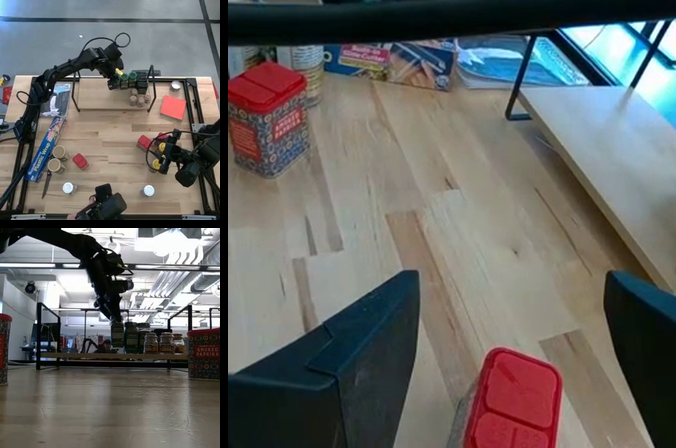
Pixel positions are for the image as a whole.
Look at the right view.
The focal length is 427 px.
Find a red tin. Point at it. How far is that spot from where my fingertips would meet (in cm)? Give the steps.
Where the fingertips would meet: at (516, 288), depth: about 10.9 cm
Red tin: at (513, 398), depth: about 23.3 cm
Forward = object depth - fingertip depth = 23.3 - 10.9 = 12.4 cm
Right of the fingertips: about 1.0 cm
Down from the fingertips: about 8.1 cm
Straight-line distance = sqrt(forward^2 + right^2 + down^2) = sqrt(12.4^2 + 1.0^2 + 8.1^2) = 14.8 cm
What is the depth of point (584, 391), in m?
0.34
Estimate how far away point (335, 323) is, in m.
0.07
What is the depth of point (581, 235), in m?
0.45
